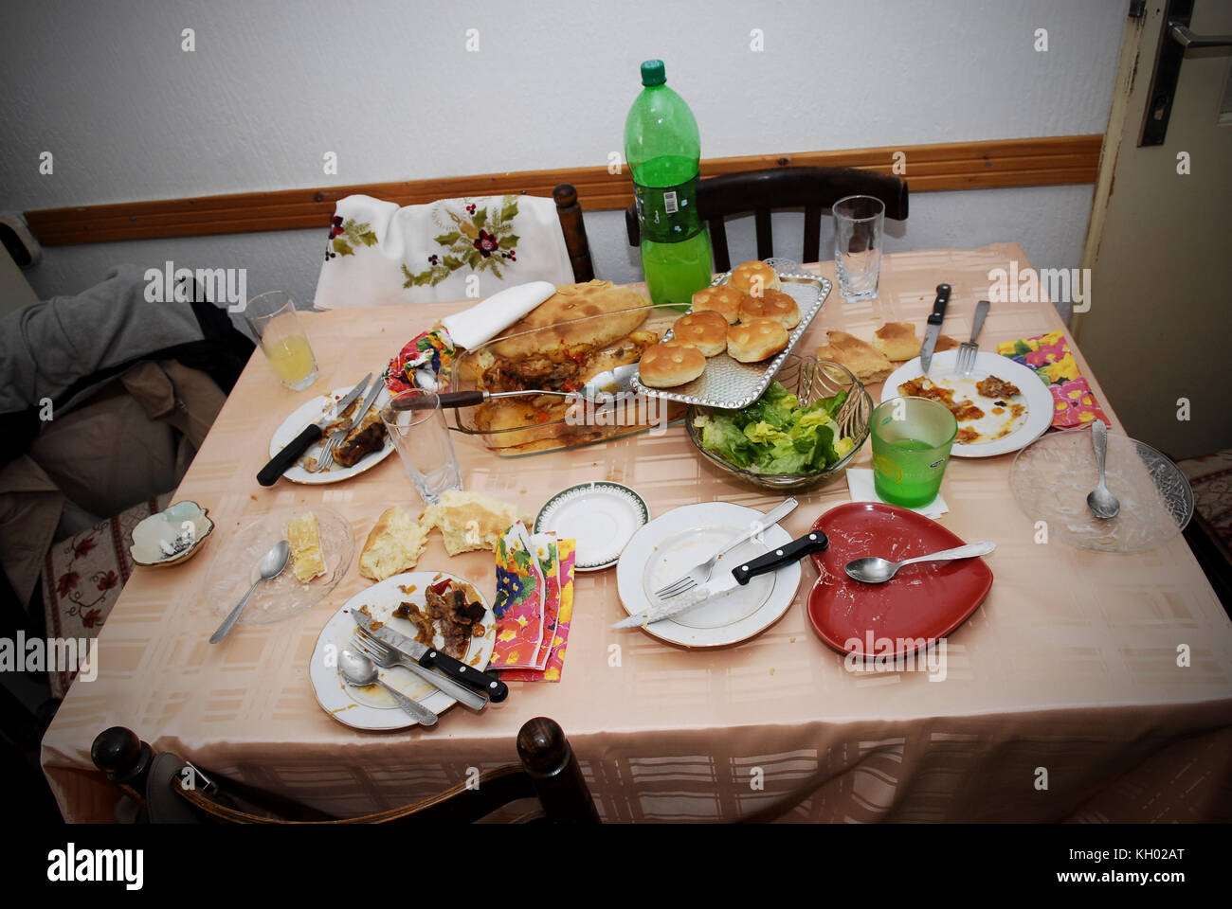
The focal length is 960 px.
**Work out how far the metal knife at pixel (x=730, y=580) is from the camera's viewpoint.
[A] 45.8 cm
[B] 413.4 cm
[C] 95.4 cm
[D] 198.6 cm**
[C] 95.4 cm

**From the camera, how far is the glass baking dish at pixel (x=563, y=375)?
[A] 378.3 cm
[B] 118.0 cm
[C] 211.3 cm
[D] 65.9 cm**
[B] 118.0 cm

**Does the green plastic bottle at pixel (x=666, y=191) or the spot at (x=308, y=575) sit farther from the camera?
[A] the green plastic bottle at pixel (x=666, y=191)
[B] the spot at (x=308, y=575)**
[A] the green plastic bottle at pixel (x=666, y=191)

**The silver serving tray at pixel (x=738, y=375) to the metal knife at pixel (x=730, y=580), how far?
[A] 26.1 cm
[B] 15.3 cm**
[A] 26.1 cm

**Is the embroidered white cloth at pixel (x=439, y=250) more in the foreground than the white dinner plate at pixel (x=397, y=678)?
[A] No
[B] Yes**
[A] No

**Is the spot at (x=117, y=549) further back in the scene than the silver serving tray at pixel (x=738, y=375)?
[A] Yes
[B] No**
[A] Yes

